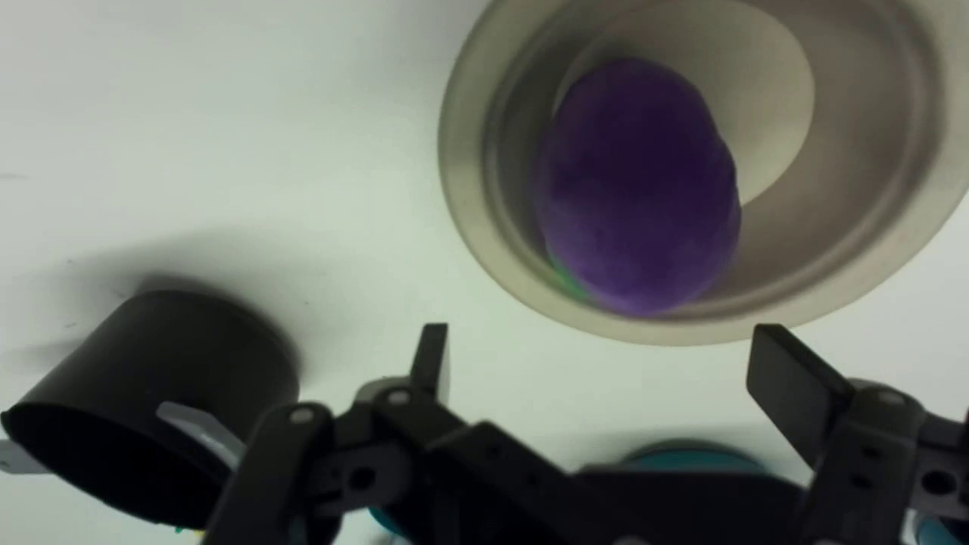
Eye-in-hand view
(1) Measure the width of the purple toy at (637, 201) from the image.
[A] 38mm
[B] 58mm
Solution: [B] 58mm
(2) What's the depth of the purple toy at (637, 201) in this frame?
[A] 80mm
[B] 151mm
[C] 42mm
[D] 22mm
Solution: [B] 151mm
